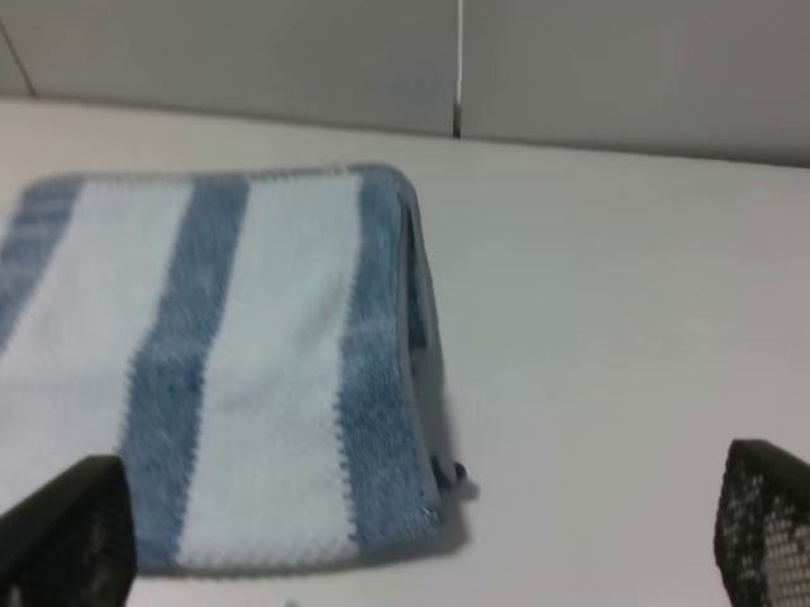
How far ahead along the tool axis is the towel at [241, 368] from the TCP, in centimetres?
31.9

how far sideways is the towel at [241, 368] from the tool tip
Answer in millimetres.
left by 94

